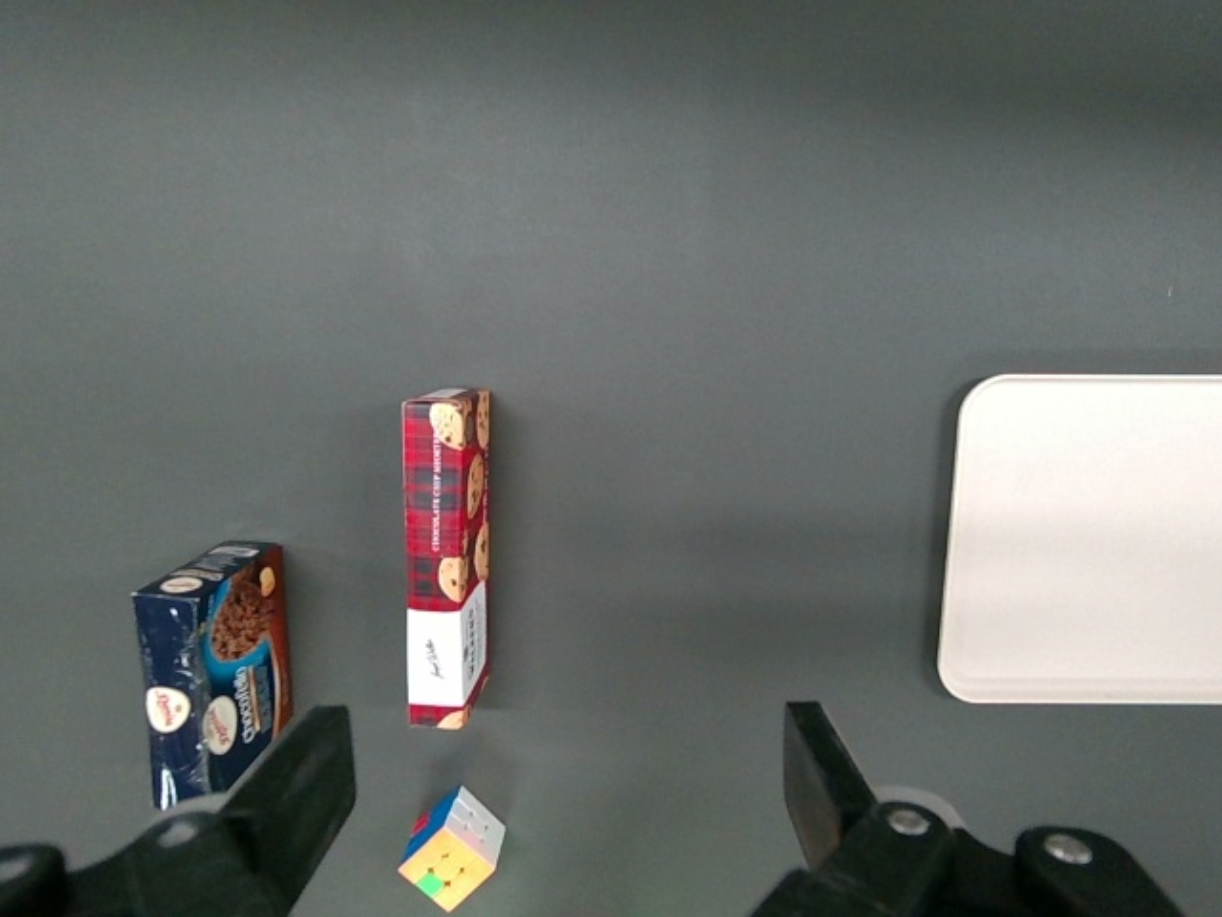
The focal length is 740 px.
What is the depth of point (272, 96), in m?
0.529
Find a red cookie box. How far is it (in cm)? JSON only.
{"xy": [443, 556], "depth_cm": 49.5}
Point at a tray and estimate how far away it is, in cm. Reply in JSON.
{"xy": [1087, 537], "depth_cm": 58.1}
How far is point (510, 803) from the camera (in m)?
0.628
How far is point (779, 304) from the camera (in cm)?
55.3
